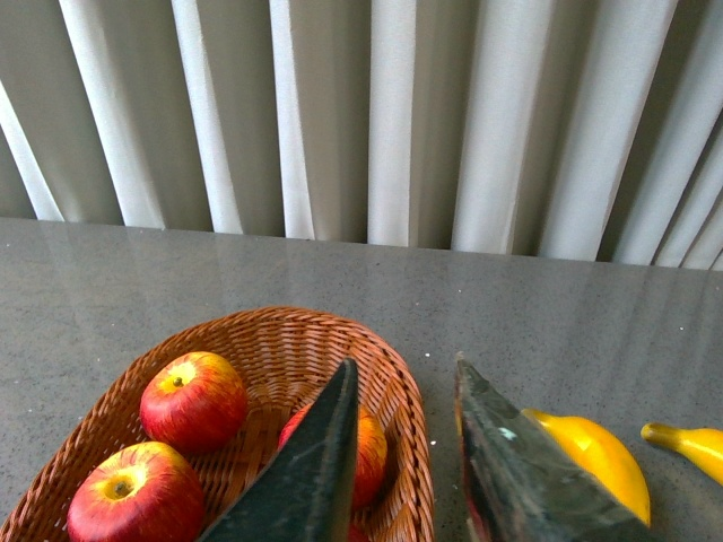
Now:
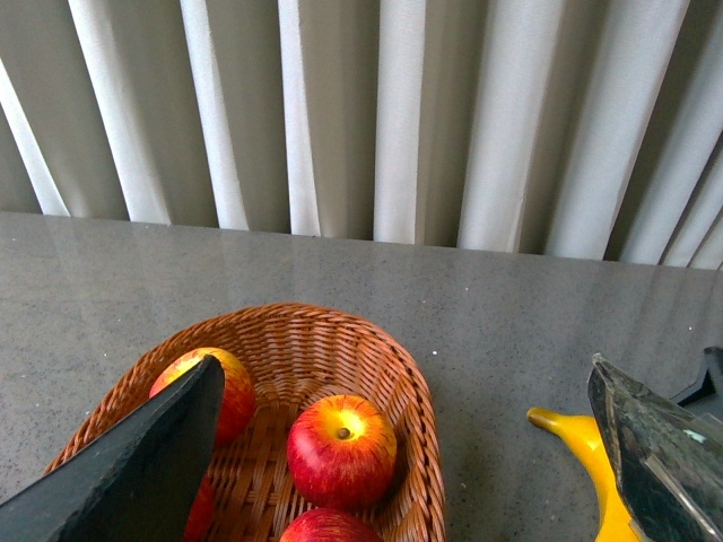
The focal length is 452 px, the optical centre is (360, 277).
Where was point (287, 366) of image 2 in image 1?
[280, 369]
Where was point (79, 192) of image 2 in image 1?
[73, 197]
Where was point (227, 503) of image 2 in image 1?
[218, 507]
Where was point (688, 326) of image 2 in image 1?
[679, 327]
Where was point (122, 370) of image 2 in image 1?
[115, 375]
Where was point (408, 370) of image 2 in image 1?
[399, 373]
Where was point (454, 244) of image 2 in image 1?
[448, 246]
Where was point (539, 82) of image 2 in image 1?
[529, 85]
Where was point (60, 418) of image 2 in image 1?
[53, 423]
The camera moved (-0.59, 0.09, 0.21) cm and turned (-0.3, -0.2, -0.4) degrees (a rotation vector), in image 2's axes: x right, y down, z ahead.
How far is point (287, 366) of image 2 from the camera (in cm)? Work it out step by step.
Match in image 1: (280, 369)
Lens distortion: small
Corrected for the turn = (280, 369) rotated by (0.3, 0.2, 0.4) degrees = (281, 366)
Shift in x = 281 − 287 = -6 px, too small to triangulate
Estimated depth ≈ 42.4 cm
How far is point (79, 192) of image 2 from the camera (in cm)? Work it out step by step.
Match in image 1: (73, 197)
Lens distortion: small
Corrected for the turn = (73, 197) rotated by (0.3, 0.2, 0.4) degrees = (76, 193)
Shift in x = 76 − 79 = -3 px, too small to triangulate
Estimated depth ≈ 72.9 cm
